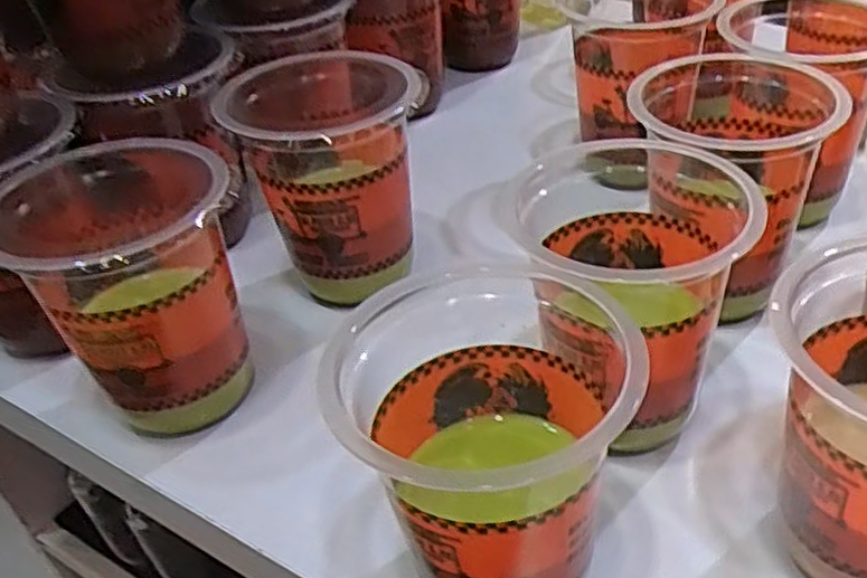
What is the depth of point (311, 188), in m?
0.353
